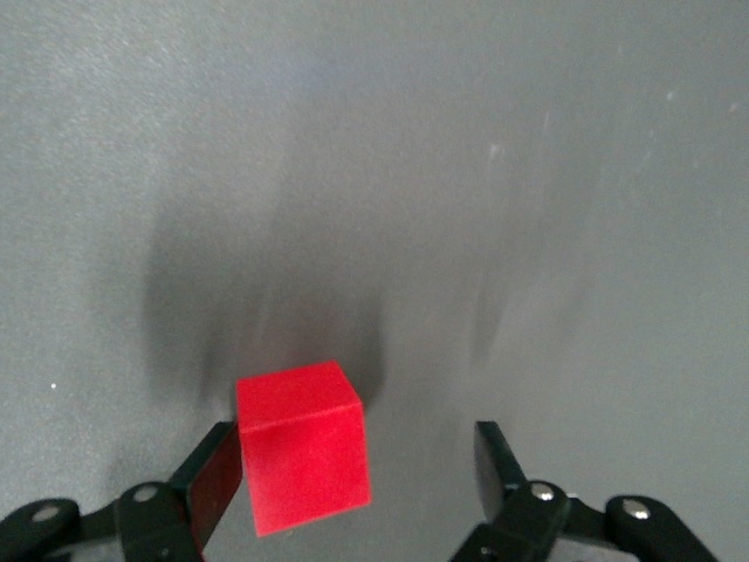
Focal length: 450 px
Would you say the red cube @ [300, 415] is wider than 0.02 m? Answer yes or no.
Yes

